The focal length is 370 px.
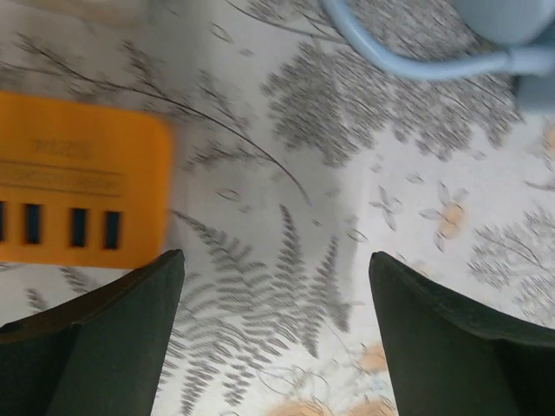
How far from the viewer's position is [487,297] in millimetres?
191

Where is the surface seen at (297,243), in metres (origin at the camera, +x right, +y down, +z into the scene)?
(0.009, 0.015, 0.160)

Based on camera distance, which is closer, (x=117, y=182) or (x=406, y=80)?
(x=117, y=182)

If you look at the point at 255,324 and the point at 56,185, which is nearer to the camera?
the point at 56,185

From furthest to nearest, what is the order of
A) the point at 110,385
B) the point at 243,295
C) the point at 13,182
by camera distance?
the point at 243,295 > the point at 13,182 > the point at 110,385

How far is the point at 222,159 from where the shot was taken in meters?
0.14

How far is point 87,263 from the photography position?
12.9 centimetres

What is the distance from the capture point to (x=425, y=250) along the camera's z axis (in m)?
0.17

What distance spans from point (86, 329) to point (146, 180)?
6.0 centimetres

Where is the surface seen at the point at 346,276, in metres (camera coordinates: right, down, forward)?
(0.032, 0.031, 0.170)

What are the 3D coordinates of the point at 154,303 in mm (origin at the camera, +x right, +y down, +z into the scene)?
(-38, 30, 117)

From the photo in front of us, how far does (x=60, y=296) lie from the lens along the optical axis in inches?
5.75

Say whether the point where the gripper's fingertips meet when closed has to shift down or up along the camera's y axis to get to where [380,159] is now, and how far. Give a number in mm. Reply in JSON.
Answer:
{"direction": "up", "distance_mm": 41}

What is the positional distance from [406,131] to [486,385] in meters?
0.11

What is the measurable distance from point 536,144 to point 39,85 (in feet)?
0.68

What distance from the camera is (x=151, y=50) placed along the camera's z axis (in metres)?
0.13

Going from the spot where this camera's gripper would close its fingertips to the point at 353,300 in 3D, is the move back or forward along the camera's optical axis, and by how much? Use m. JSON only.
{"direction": "forward", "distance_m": 0.025}

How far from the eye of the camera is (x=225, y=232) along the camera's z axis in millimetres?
153

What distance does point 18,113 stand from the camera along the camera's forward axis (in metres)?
0.11

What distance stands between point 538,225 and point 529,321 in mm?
57

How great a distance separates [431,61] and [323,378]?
0.497 ft

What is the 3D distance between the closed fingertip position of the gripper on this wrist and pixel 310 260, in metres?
0.02

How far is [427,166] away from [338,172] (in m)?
0.04

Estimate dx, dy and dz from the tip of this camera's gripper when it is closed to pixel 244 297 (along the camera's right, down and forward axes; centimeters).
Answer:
(-1.4, 1.9, 1.3)

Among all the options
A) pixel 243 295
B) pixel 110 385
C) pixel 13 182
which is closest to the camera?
pixel 110 385

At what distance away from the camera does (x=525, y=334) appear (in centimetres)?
6.9

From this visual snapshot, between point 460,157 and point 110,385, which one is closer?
point 110,385
